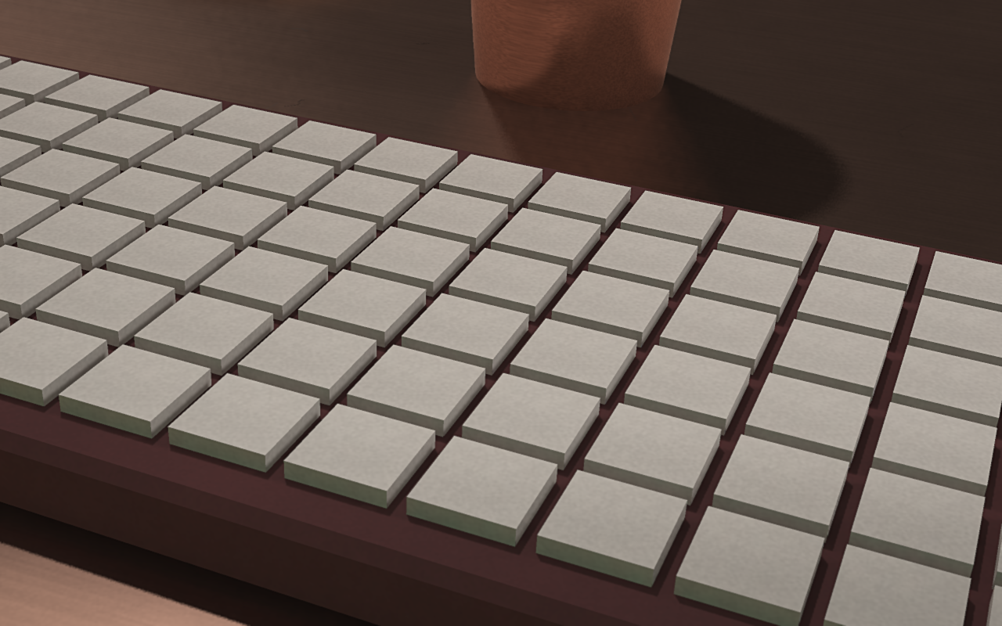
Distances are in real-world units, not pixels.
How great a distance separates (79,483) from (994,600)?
0.12 meters

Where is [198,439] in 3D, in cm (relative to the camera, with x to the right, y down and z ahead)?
(-4.3, 1.8, 20.1)

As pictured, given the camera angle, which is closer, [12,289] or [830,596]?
[830,596]

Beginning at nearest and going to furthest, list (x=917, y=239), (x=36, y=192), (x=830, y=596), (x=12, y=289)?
(x=830, y=596)
(x=12, y=289)
(x=36, y=192)
(x=917, y=239)

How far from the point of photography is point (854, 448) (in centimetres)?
20.7

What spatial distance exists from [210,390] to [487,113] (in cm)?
16.5

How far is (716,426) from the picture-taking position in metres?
0.21

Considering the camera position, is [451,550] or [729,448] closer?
[451,550]

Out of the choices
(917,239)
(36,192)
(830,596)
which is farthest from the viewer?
(917,239)

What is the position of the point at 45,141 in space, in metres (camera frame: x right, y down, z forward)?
(-0.094, -0.035, 0.289)

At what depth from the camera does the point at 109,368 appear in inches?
8.45

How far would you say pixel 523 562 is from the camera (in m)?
0.18

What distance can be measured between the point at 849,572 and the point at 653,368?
5.2cm

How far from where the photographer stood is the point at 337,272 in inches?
9.89

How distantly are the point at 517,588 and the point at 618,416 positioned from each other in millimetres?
39

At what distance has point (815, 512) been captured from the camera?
0.19 m

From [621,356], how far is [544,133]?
0.13 metres

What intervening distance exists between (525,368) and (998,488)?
0.07m

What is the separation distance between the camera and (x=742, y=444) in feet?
0.67

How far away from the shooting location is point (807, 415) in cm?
21.3

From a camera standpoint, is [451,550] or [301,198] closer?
[451,550]

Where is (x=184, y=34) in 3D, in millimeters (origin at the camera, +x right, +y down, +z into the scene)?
(-90, -79, 398)

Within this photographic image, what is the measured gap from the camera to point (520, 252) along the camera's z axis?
25.7 cm
